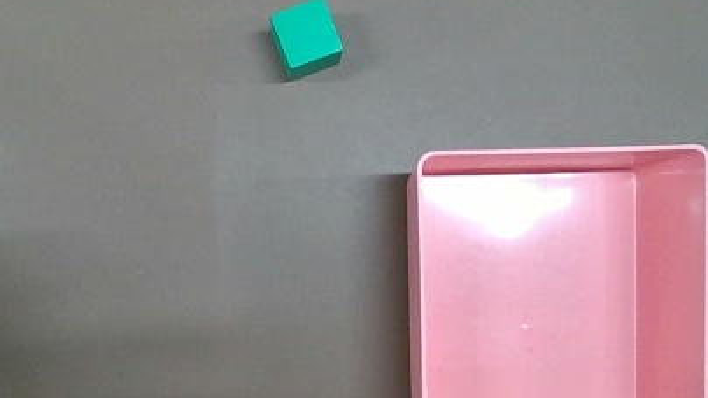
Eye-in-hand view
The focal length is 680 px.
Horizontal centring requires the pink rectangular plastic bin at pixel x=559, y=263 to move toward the left.
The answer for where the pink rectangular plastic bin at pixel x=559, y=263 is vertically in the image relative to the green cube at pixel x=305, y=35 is down.
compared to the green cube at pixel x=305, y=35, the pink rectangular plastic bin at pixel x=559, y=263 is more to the right in this shot.
